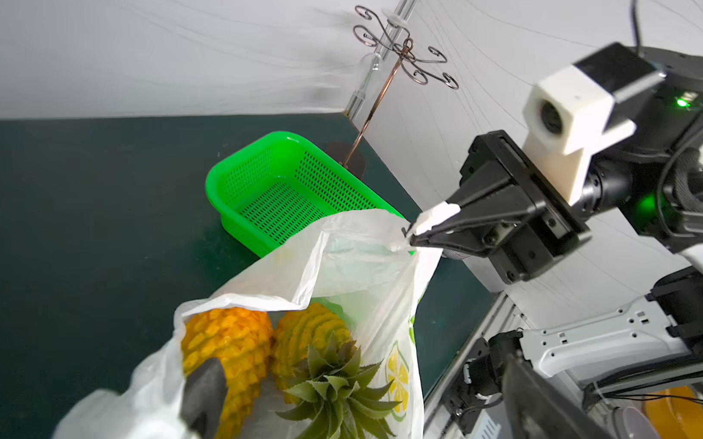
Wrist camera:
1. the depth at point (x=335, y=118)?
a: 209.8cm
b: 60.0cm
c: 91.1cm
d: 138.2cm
c
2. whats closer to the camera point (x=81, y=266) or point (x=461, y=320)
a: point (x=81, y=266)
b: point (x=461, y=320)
a
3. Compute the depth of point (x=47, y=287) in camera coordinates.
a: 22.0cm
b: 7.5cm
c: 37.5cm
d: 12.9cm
c
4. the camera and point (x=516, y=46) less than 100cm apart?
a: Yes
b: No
a
